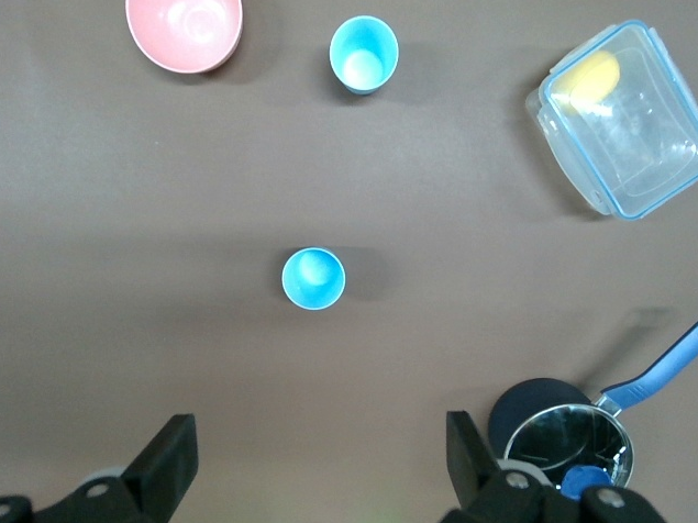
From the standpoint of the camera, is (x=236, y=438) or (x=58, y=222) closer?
(x=58, y=222)

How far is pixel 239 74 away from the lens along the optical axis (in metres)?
0.552

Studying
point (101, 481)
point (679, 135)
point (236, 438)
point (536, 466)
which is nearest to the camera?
point (101, 481)

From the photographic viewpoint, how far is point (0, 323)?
621 millimetres

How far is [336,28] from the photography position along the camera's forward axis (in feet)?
1.771

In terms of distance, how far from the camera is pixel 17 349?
628 mm

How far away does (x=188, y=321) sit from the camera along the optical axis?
2.015ft

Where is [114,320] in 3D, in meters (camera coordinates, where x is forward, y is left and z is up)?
(0.617, 0.341, -0.086)

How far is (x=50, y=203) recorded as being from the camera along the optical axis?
588mm

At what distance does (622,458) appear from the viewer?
21.93 inches

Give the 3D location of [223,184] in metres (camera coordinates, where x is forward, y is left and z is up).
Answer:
(0.578, 0.170, 0.105)

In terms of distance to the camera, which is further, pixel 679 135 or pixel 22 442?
pixel 22 442

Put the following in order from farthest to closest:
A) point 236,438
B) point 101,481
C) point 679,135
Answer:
point 236,438
point 679,135
point 101,481

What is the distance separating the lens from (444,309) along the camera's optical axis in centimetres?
60.3

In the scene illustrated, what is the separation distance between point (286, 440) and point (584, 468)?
40.6 centimetres

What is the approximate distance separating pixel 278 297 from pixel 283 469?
0.276 metres

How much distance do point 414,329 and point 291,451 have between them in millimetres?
268

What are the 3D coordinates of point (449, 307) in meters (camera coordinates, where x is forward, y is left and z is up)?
(0.602, -0.142, -0.065)

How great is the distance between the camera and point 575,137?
1.606 feet

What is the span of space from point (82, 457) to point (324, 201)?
550 millimetres

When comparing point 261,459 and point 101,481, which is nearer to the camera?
point 101,481

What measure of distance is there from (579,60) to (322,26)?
0.313 meters

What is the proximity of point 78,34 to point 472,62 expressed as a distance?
50.9 cm
